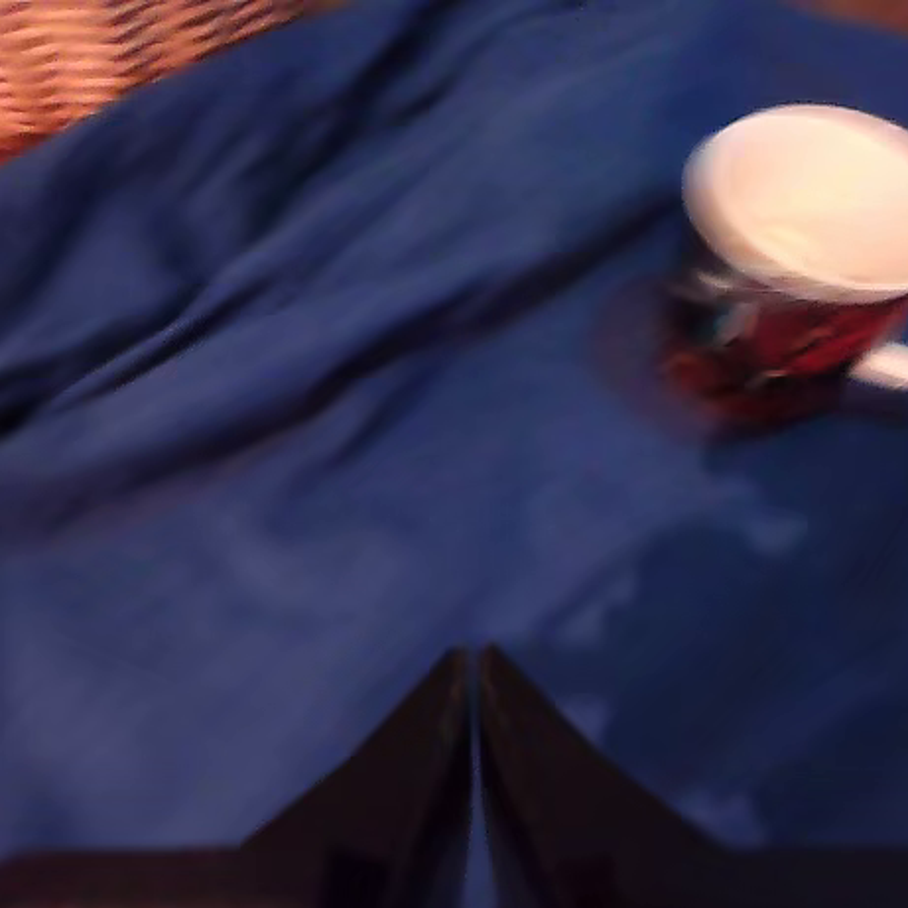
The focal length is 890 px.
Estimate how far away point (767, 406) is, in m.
0.31
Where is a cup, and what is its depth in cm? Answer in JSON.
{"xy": [834, 221], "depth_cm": 30.5}
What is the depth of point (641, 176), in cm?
32.2
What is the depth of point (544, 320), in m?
0.33
